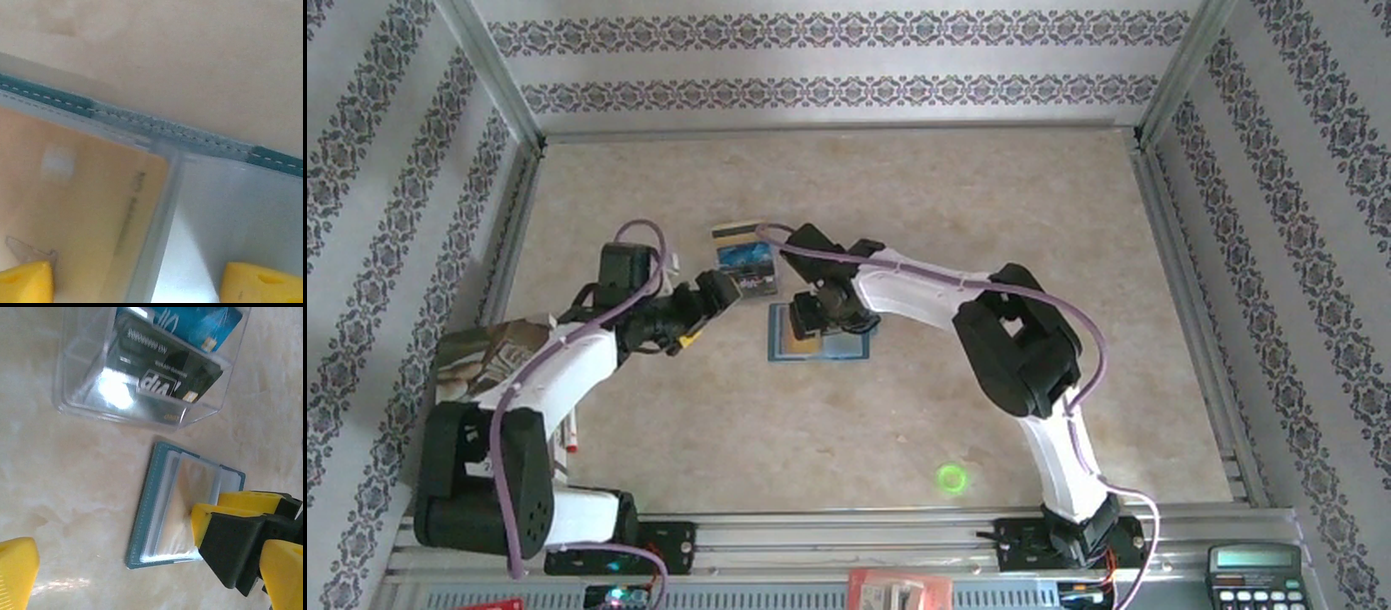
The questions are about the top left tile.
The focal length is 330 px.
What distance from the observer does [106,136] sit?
84 millimetres

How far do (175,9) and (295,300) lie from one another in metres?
0.074

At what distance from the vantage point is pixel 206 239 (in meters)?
0.082

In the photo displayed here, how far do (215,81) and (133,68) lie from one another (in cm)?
2.2

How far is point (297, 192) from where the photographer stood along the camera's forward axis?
0.267 feet

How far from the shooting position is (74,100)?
8.8 cm

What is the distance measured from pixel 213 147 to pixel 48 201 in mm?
46

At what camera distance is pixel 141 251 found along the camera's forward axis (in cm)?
8.4

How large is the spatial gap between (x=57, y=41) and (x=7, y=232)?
0.179ft

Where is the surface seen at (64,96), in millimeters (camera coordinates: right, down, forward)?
(-23, -15, 88)

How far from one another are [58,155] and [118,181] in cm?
1.7

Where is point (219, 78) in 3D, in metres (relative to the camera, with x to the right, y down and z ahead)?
(0.018, -0.019, 0.088)

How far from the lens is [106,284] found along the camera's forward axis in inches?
3.44

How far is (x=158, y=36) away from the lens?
88 mm

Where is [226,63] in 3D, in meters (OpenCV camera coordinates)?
(0.019, -0.023, 0.087)

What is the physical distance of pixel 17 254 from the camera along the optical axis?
0.092 m

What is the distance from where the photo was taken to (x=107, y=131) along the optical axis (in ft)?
0.278

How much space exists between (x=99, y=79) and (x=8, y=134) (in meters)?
0.028
